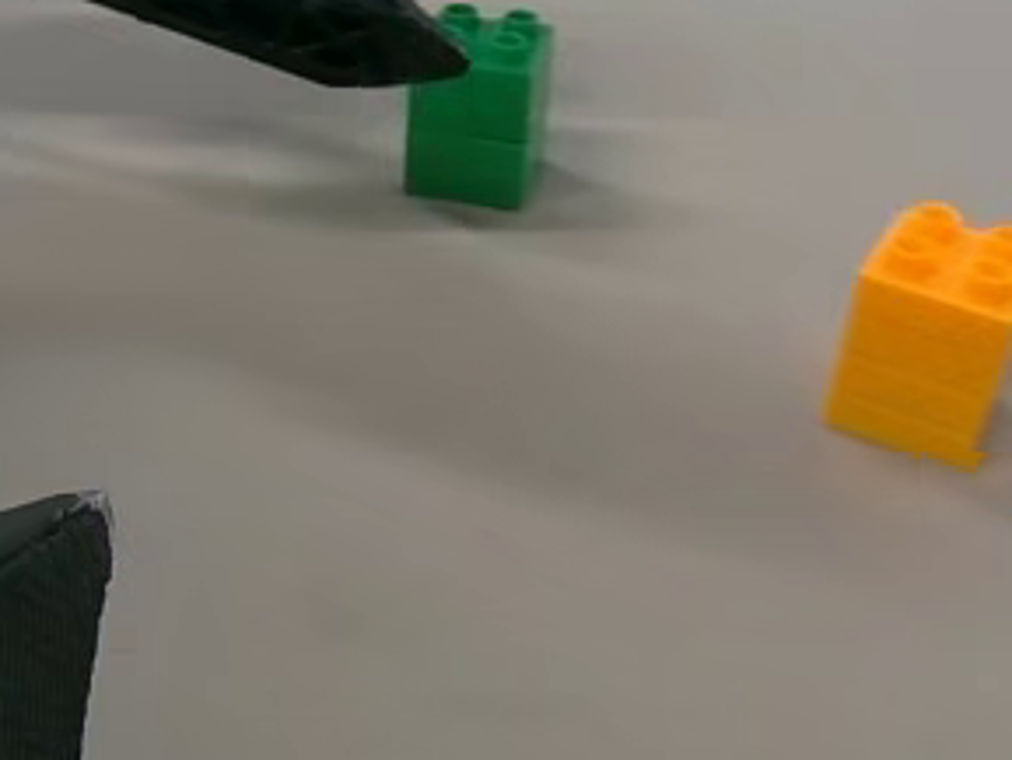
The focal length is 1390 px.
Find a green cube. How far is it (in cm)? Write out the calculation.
Location: (446, 166)
Edges: (406, 156), (533, 184)
Size in pixels = sqrt((533 - 406)^2 + (184 - 156)^2) = 130 px
Physical size ≈ 3.2 cm
Distance from the camera = focal length * physical size / size in pixels = 1390 * 3.2 / 130 = 34.2 cm
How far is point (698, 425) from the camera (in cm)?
27.4
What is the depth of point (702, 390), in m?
0.28
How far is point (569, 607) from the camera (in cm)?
23.3
